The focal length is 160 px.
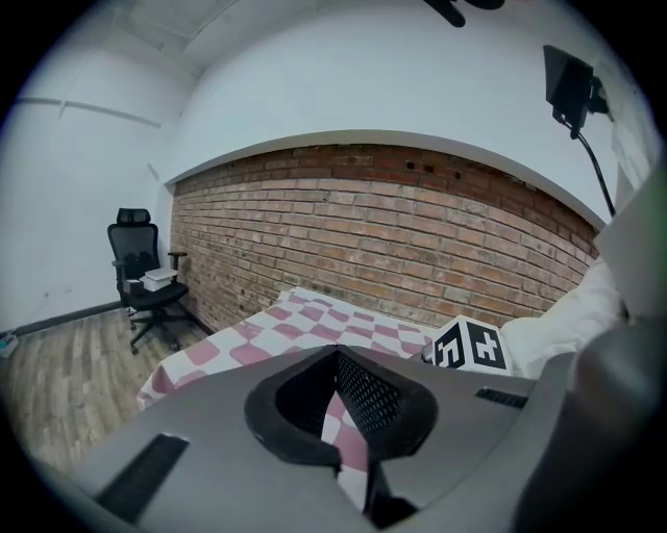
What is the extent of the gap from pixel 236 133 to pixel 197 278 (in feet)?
3.919

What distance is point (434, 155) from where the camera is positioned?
49.1cm

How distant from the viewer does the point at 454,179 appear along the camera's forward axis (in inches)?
18.90

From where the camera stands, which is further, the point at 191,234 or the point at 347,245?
the point at 191,234

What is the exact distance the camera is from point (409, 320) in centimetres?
60.9

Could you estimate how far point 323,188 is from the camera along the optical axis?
2.189 feet

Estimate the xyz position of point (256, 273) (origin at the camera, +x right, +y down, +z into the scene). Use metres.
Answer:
(-0.447, 0.034, 0.862)

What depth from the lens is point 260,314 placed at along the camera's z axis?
47.6cm

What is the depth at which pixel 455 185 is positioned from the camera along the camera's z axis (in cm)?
48.3

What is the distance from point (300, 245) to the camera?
0.740 m

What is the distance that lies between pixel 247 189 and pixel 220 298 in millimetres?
814

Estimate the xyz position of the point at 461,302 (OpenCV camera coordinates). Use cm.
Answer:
(51.5, 14.2, 52.9)

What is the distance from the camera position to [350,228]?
65.0 cm

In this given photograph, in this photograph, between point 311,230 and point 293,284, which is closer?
point 311,230

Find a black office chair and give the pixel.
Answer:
(158,297)

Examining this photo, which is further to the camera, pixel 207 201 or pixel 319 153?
pixel 207 201

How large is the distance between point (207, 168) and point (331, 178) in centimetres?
103.3

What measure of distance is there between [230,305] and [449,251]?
132.1 centimetres
